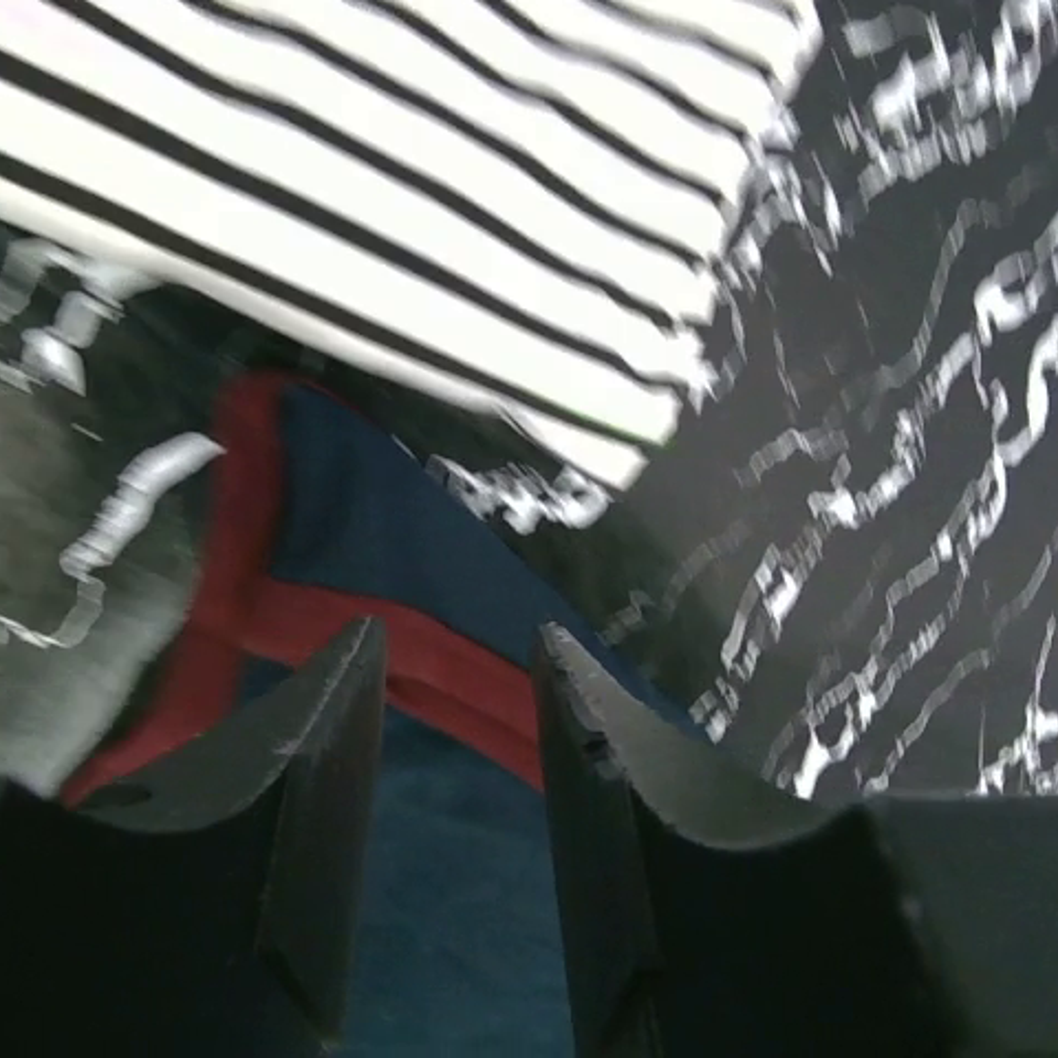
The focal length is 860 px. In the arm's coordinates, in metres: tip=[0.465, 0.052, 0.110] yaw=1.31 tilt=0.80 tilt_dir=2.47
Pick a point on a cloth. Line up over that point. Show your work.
Cloth: pixel (477, 199)
Going straight down, the gripper lands at: (330, 560)
Offset right in the picture ≈ 0.033 m
Offset up in the picture ≈ 0.093 m
Picture right, in the arm's axes = (cos(yaw), sin(yaw)) = (cos(1.31), sin(1.31)) = (0.258, 0.966)
Picture up, in the arm's axes = (-sin(yaw), cos(yaw)) = (-0.966, 0.258)
Move = offset right · picture right + offset up · picture up = 0.033 · (0.258, 0.966) + 0.093 · (-0.966, 0.258) = (-0.081, 0.056) m
Target = tip + move = (0.465, 0.052) + (-0.081, 0.056) = (0.384, 0.108) m
Distance to move = √((-0.081)² + 0.056²) = 0.098 m
Lined up already (within 0.02 m)? 0.098 ≥ 0.02, so no
